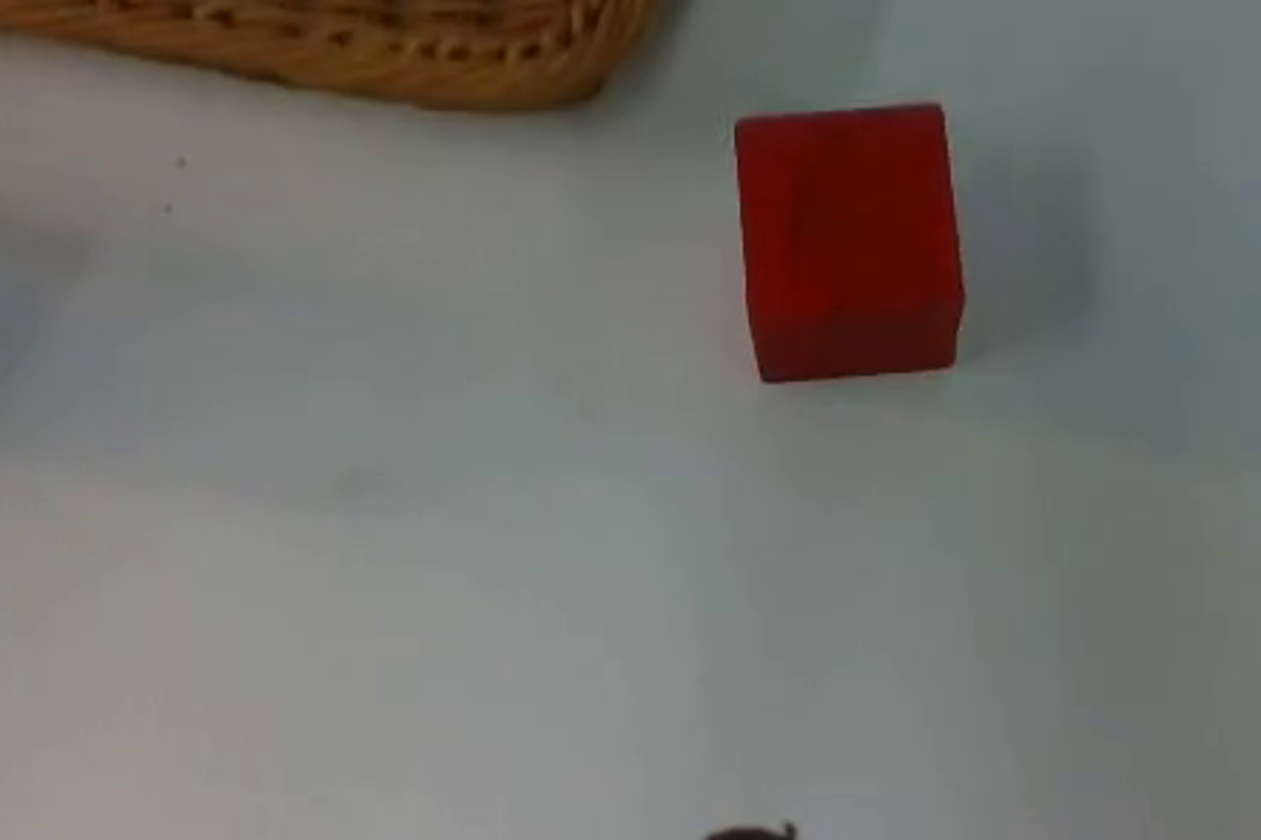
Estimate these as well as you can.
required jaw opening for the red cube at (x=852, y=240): 4.8 cm.
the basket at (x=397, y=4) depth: 44.7 cm.
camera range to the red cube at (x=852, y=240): 38.8 cm.
